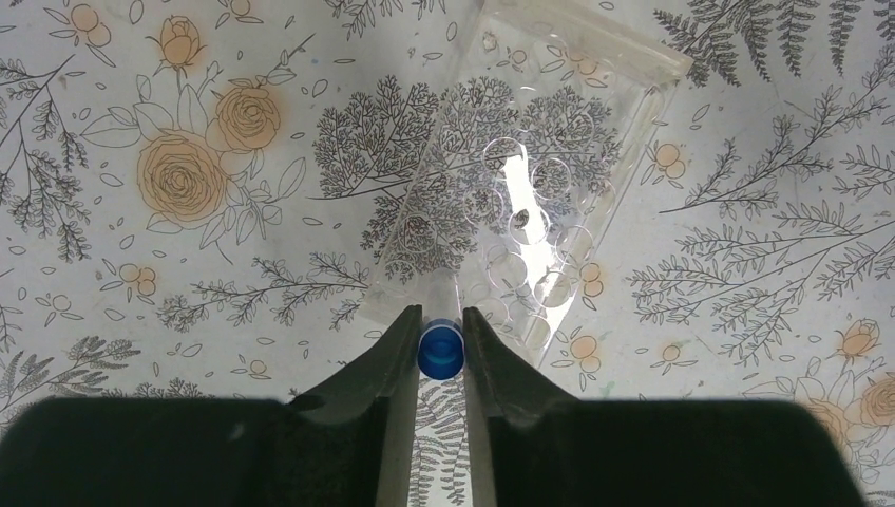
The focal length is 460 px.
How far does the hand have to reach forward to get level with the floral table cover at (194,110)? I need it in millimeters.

about 90 millimeters

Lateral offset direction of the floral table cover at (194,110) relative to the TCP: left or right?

left

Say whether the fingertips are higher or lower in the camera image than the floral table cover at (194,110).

lower

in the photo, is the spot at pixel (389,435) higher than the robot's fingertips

no

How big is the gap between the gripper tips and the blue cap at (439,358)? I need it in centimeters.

about 2.8 centimeters

